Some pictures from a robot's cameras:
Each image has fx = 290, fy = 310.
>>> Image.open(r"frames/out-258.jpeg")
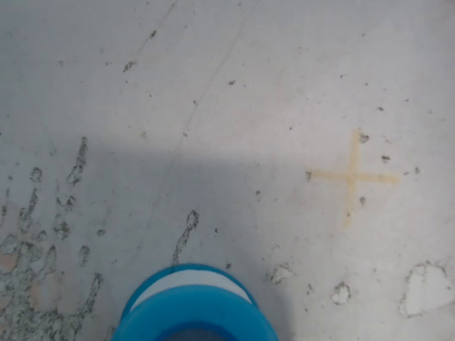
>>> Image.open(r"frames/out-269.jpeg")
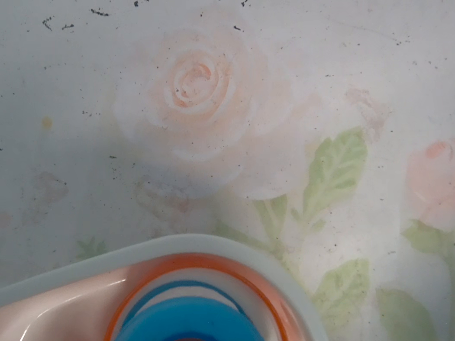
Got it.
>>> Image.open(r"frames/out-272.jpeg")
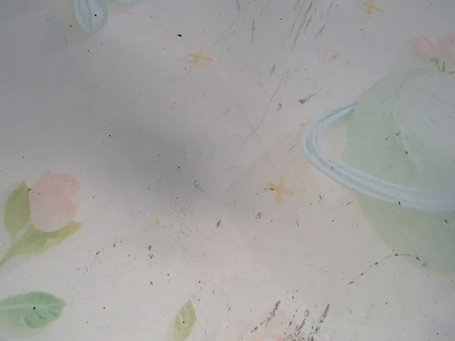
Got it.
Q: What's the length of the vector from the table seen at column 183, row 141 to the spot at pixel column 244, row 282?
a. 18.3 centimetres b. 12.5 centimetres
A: b.
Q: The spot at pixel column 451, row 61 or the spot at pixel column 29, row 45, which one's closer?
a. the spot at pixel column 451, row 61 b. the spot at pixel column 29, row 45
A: b.
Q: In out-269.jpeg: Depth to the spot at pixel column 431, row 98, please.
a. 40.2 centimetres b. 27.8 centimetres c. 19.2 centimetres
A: c.
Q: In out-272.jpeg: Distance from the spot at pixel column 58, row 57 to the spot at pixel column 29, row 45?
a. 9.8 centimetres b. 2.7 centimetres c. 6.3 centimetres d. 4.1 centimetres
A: b.
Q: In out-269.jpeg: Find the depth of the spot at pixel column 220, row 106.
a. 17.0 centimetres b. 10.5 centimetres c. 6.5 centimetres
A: a.
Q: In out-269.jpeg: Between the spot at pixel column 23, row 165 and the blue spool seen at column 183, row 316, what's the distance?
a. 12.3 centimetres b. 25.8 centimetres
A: a.
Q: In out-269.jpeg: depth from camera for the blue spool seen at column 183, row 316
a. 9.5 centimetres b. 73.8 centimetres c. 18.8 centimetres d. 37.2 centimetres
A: a.
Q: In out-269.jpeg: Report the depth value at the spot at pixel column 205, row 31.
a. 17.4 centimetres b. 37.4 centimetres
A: a.
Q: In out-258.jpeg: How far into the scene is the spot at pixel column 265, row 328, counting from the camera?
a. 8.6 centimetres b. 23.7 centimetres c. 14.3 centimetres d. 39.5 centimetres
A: a.
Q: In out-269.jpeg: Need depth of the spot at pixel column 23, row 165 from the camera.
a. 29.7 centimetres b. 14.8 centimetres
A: b.
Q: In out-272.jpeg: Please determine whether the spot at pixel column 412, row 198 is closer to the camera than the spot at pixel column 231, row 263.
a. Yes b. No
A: b.
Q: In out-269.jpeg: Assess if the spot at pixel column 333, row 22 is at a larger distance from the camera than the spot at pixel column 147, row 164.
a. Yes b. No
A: a.
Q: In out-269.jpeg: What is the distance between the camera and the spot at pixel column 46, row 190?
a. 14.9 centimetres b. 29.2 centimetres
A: a.
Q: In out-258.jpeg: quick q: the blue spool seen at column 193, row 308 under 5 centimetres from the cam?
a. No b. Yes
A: a.
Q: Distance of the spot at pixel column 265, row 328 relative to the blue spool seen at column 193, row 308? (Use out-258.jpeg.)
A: 2.2 centimetres
